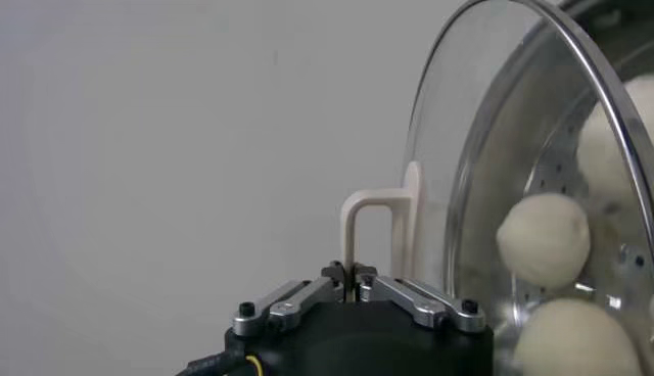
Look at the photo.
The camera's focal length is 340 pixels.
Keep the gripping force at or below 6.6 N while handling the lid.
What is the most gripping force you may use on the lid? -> You may use at most 6.6 N of gripping force.
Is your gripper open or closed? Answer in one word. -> Closed
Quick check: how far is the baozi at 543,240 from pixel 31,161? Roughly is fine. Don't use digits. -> sixty-nine centimetres
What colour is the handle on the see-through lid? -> The lid's handle is white.
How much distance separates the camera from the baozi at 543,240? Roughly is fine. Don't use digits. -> twenty-five centimetres
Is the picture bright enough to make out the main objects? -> Yes, the lighting is even and the main objects are clear to see.
